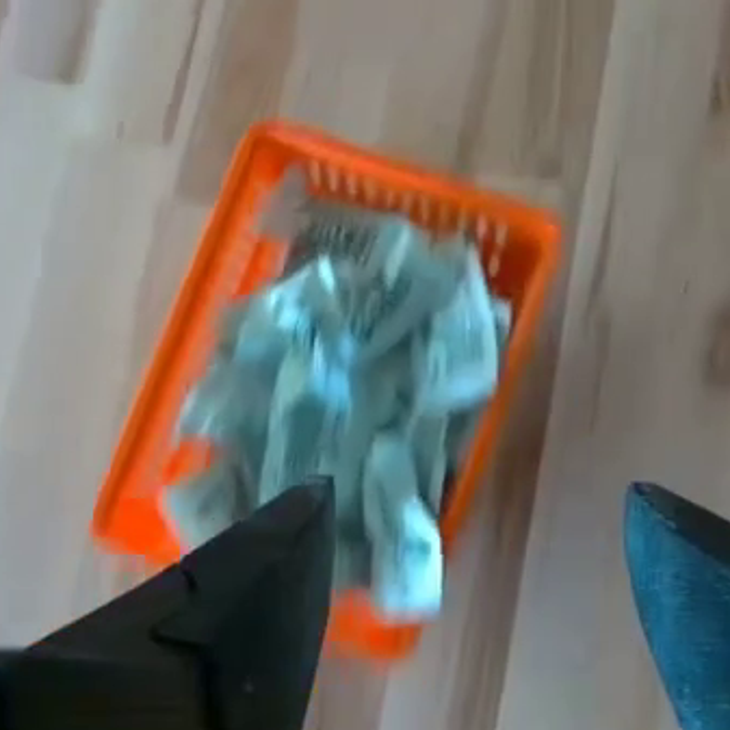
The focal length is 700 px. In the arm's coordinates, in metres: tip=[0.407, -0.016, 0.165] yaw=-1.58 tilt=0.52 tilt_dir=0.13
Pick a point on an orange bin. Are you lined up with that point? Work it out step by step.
Orange bin: at (358, 176)
Where the gripper would land: (489, 517)
Error right in the image ≈ -0.042 m
Error up in the image ≈ 0.114 m
Image right, in the arm's axes = (cos(yaw), sin(yaw)) = (cos(-1.58), sin(-1.58)) = (-0.009, -1.000)
Image up, in the arm's axes = (-sin(yaw), cos(yaw)) = (1.000, -0.009)
Move = error right × image right + error up × image up = -0.042 × (-0.009, -1.000) + 0.114 × (1.000, -0.009) = (0.114, 0.041) m
Goal = tip + move = (0.407, -0.016) + (0.114, 0.041) = (0.521, 0.025) m
Length of the move = √(0.114² + 0.041²) = 0.121 m
Lined up (within 0.02 m)? 0.121 ≥ 0.02, so no
